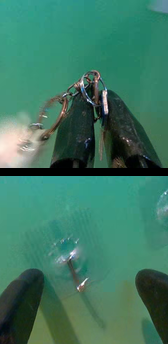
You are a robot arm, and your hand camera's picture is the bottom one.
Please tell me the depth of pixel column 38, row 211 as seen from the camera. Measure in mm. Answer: 96 mm
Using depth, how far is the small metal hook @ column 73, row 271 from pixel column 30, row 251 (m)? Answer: 0.034 m
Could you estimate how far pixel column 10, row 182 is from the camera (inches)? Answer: 3.4 in
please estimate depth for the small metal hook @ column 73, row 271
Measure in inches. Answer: 4.5 in
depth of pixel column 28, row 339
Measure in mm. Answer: 72 mm
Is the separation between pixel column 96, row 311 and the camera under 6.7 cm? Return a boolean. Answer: false
